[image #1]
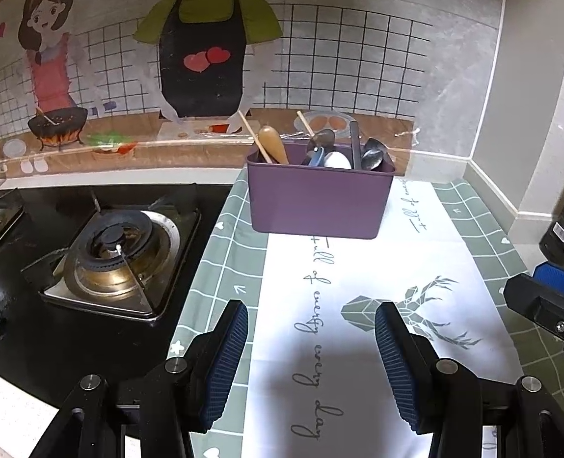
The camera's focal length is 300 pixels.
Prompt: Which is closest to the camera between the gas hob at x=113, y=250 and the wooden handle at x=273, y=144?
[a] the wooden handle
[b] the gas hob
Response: b

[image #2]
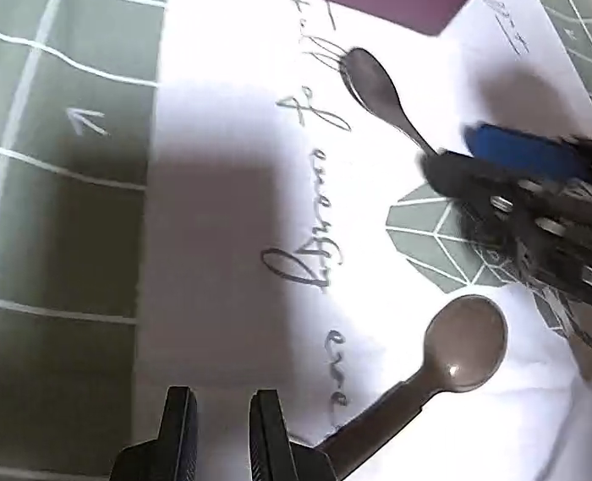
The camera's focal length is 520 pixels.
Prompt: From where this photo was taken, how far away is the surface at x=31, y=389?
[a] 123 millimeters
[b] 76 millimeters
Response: a

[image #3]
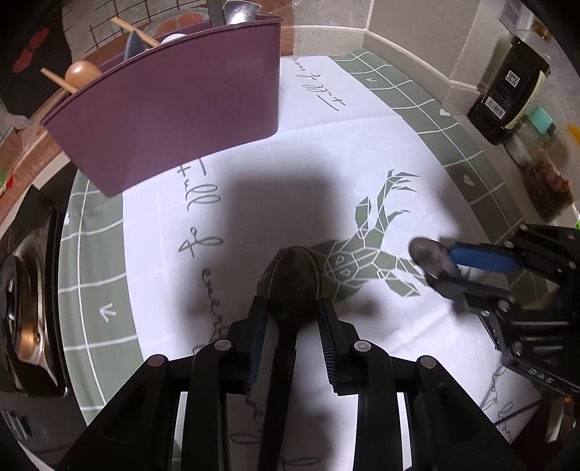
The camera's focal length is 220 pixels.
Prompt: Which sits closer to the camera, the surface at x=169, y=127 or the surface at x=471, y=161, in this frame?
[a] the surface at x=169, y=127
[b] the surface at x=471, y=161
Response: a

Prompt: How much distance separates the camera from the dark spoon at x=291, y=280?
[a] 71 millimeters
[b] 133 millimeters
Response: b

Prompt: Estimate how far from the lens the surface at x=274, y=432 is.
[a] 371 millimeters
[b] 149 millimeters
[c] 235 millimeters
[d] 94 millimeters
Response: d

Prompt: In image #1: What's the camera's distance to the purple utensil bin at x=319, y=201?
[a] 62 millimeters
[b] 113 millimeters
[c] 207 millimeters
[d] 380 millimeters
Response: d

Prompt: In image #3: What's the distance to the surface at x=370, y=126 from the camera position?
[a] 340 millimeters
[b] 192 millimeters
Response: b

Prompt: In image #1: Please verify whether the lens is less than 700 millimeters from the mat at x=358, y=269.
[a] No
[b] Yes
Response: b

